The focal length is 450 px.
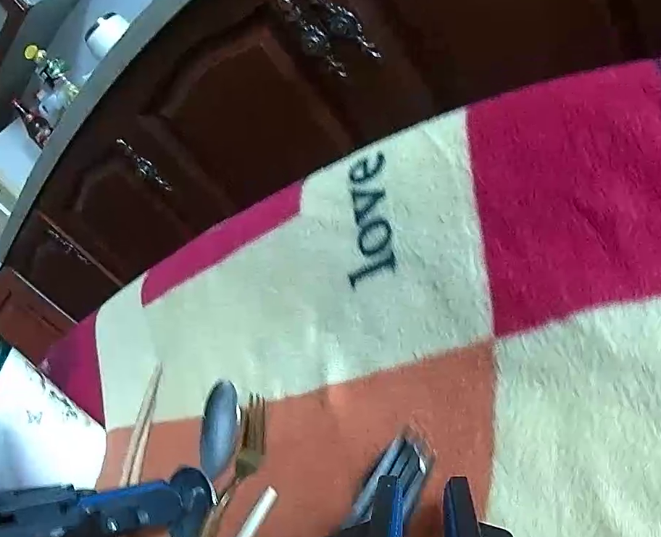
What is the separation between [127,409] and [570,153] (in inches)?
12.99

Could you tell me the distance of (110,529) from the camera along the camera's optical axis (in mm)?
153

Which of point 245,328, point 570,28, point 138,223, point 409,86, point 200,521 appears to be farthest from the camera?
point 138,223

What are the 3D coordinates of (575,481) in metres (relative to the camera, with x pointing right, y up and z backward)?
(0.067, -0.057, -0.099)

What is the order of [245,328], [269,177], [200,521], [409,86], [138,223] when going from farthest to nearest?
1. [138,223]
2. [269,177]
3. [409,86]
4. [245,328]
5. [200,521]

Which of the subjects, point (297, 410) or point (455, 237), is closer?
point (455, 237)

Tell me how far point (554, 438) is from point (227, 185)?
2.385ft

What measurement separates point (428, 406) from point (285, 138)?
0.586 m

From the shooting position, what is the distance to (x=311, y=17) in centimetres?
51.7

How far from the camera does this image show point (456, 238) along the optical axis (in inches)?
6.38

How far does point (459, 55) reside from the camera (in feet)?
1.653

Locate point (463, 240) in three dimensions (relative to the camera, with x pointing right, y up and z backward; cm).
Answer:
(4.8, 1.1, -16.0)

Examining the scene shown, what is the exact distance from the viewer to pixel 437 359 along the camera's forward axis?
0.516ft

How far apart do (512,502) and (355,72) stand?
0.565 metres

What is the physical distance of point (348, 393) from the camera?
0.586 ft

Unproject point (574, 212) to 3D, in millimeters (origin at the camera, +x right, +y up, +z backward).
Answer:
(80, 23, -135)

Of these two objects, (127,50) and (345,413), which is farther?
(127,50)

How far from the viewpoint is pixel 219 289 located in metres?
0.249

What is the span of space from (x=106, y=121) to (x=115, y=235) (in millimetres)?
305

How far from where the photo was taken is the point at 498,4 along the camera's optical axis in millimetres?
440

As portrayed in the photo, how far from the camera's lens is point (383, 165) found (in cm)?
18.8

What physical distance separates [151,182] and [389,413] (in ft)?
2.514

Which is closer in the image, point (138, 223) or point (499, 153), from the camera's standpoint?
point (499, 153)
